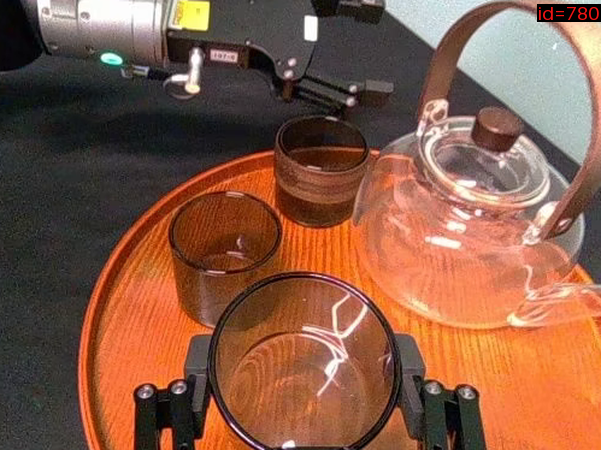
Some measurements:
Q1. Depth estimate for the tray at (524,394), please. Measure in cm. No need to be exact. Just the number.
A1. 28

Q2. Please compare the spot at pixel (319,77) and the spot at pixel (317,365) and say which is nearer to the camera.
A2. spot at pixel (317,365)

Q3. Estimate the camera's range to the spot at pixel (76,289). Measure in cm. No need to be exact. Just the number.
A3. 31

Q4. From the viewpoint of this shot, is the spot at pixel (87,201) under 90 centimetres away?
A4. Yep

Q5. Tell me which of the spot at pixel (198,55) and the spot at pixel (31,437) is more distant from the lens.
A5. spot at pixel (198,55)

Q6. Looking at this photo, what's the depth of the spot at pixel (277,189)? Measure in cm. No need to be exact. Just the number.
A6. 36

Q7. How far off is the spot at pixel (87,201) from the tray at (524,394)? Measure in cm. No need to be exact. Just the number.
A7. 34

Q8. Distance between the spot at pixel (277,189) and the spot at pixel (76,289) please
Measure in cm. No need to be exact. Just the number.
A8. 16

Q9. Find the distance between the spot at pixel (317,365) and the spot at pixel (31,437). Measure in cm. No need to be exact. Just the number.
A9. 16

